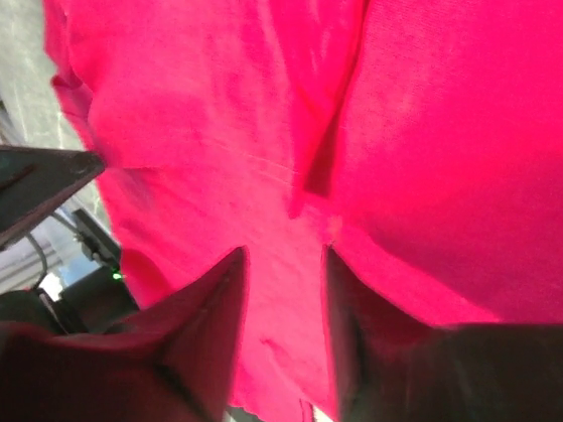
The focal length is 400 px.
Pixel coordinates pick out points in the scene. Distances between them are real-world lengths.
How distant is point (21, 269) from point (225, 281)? 68.0 centimeters
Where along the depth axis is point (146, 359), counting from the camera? 6.2 centimeters
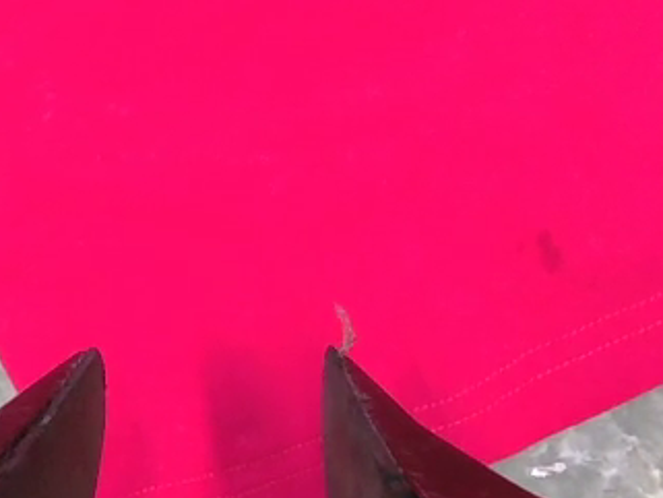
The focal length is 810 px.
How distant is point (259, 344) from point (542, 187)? 7.8 centimeters
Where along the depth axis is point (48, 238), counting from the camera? 19.1 centimeters
